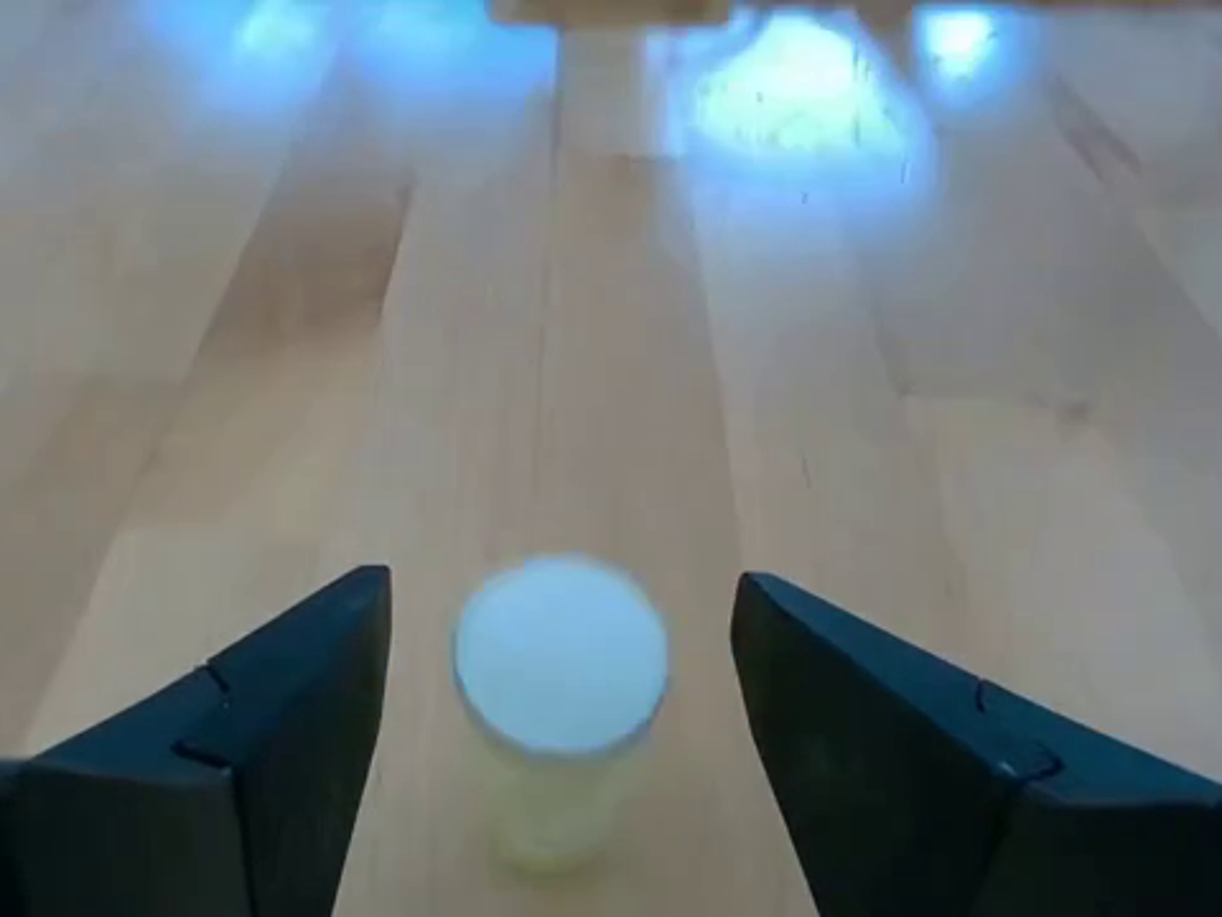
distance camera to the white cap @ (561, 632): 10.2 cm
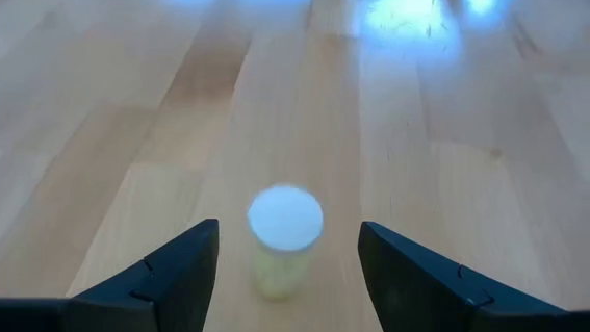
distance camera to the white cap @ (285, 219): 11.9 cm
